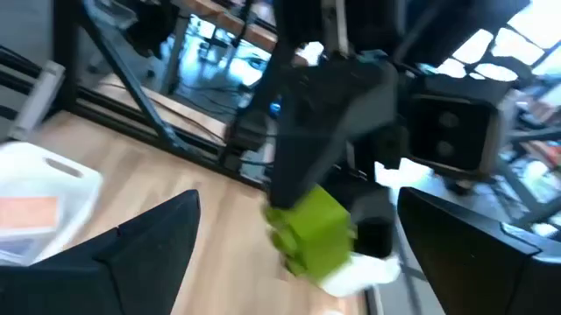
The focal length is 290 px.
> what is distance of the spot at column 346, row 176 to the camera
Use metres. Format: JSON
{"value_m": 0.172}
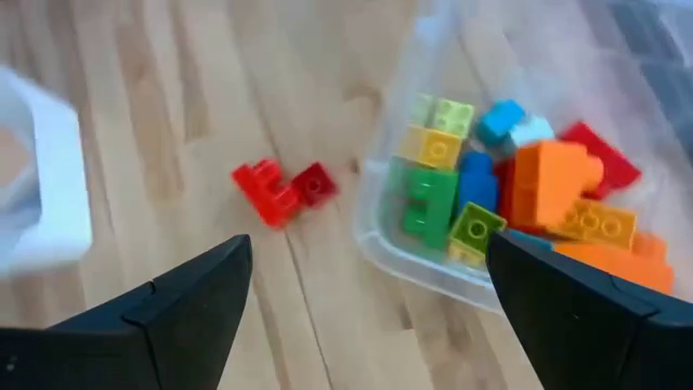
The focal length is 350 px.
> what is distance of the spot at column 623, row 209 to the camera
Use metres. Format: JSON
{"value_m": 0.295}
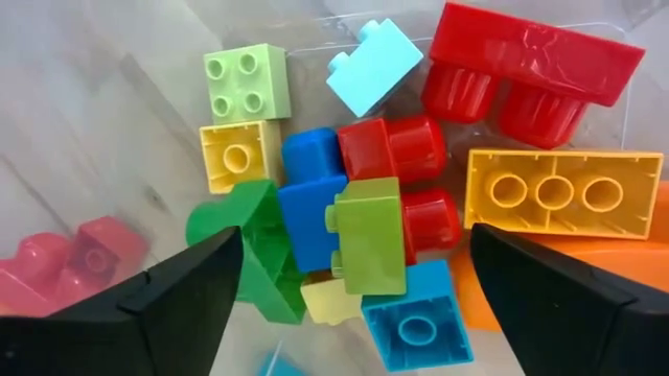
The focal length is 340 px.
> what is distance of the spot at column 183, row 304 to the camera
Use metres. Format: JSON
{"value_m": 0.071}
